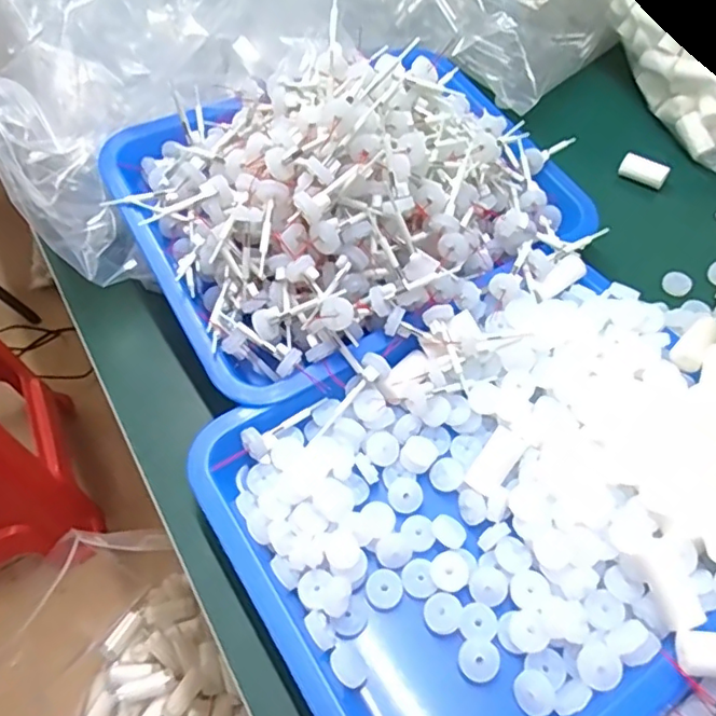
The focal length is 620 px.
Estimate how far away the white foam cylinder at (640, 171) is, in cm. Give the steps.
Endpoints: (621, 162), (666, 180)
Physical size ≈ 4.5 cm
Size in pixels = √((666 - 621)² + (180 - 162)²) = 48 px
Depth = focal length × physical size / size in pixels = 620 × 4.5 / 48 = 58.1 cm
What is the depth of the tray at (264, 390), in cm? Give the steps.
Endpoints: (180, 344), (553, 164)
Physical size ≈ 30.6 cm
Size in pixels = √((553 - 180)² + (344 - 164)²) = 414 px
Depth = focal length × physical size / size in pixels = 620 × 30.6 / 414 = 45.8 cm
